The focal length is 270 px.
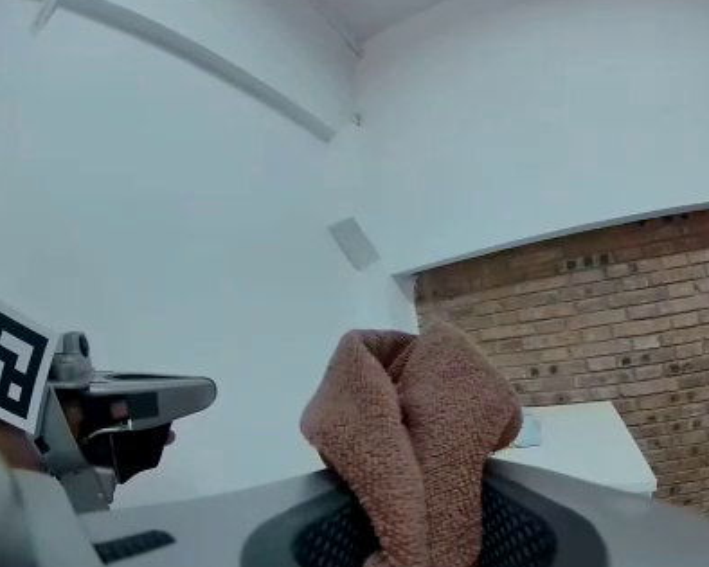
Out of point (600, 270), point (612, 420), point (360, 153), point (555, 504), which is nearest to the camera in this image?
point (555, 504)

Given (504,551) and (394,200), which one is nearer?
(504,551)

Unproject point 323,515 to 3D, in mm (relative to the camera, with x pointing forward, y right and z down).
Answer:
(59, -12, 61)

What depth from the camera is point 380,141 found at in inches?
58.18

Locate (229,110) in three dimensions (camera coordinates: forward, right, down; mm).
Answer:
(1010, -508, -673)

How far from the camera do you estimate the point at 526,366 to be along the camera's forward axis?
3.105ft

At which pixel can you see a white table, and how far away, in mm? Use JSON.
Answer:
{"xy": [585, 441], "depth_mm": 479}

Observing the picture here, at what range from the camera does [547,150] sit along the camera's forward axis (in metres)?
0.891

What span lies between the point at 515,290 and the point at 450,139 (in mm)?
772

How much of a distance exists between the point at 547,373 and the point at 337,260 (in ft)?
3.472

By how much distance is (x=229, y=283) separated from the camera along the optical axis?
34.69 inches

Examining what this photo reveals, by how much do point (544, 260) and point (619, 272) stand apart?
1.049ft

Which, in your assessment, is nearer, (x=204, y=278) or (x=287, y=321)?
(x=204, y=278)

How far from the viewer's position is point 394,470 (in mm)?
69

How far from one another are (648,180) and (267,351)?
149.7 cm

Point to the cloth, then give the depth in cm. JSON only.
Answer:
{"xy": [414, 432], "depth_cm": 7.9}

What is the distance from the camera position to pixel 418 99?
136.1 centimetres

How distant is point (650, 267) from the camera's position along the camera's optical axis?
678 mm

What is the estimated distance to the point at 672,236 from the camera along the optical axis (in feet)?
2.063
